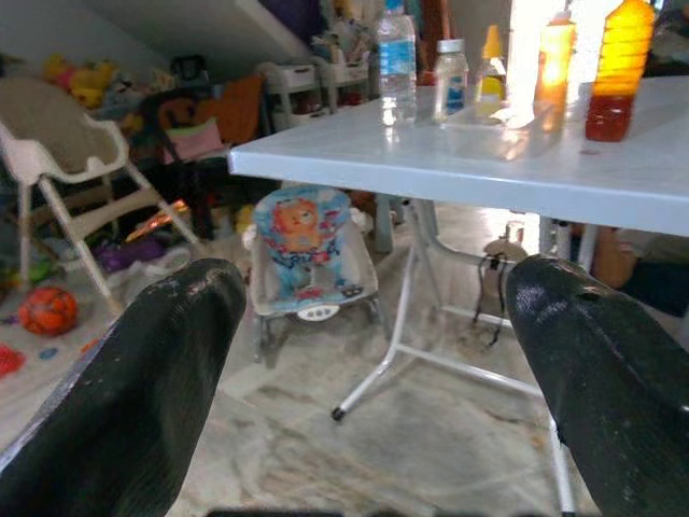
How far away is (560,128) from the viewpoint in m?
0.67

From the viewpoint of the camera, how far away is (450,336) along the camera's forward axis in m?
1.32

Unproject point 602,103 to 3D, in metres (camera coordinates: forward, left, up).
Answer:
(0.606, -0.350, 0.211)

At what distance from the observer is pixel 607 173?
0.50 metres

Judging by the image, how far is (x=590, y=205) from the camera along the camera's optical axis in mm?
478

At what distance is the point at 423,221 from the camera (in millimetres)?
1040

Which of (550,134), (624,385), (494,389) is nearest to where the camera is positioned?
(624,385)

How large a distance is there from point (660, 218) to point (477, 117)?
11.67 inches

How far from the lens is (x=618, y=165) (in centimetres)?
52.4

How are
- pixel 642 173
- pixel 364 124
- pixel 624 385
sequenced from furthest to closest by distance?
1. pixel 364 124
2. pixel 642 173
3. pixel 624 385

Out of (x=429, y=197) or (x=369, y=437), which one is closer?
(x=429, y=197)

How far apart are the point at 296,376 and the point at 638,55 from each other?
104.1 cm

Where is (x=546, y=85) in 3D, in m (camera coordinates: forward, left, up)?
(0.677, -0.305, 0.264)

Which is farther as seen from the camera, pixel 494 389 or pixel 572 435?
pixel 494 389

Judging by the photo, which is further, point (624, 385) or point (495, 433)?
point (495, 433)

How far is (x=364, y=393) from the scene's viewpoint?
1.11 meters

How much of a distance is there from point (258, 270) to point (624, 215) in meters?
1.02

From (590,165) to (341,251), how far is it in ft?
3.18

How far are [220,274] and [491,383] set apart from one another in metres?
1.17

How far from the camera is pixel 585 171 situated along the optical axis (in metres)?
0.52

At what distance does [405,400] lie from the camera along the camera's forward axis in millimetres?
1126

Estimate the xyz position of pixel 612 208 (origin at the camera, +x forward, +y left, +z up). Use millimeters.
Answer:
(466, -280, 51)

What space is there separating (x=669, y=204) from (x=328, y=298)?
88.2cm
